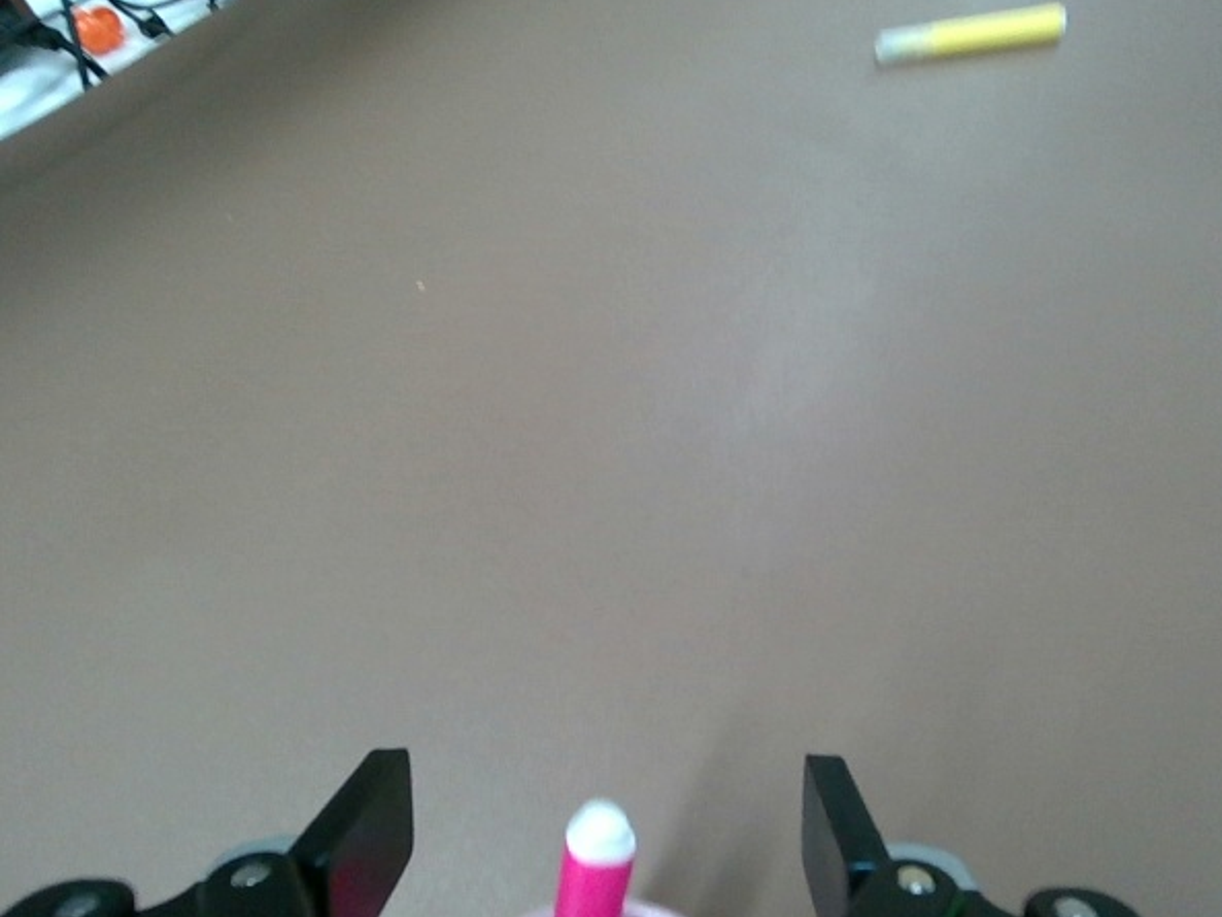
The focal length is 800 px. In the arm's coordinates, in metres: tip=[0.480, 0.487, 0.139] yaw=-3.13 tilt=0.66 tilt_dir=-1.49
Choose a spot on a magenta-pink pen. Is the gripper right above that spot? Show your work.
Magenta-pink pen: pixel (592, 874)
Where the gripper would land: (629, 814)
Error right in the image ≈ -0.007 m
Error up in the image ≈ -0.015 m
Image right, in the arm's axes = (cos(yaw), sin(yaw)) = (cos(-3.13), sin(-3.13)) = (-1.000, -0.012)
Image up, in the arm's axes = (-sin(yaw), cos(yaw)) = (0.012, -1.000)
Move = error right * image right + error up * image up = -0.007 * (-1.000, -0.012) + (-0.015) * (0.012, -1.000) = (0.007, 0.015) m
Goal = tip + move = (0.480, 0.487) + (0.007, 0.015) = (0.487, 0.502) m
Distance to move = sqrt(0.007^2 + 0.015^2) = 0.017 m
Lined up (within 0.02 m)? 0.017 < 0.02, so yes
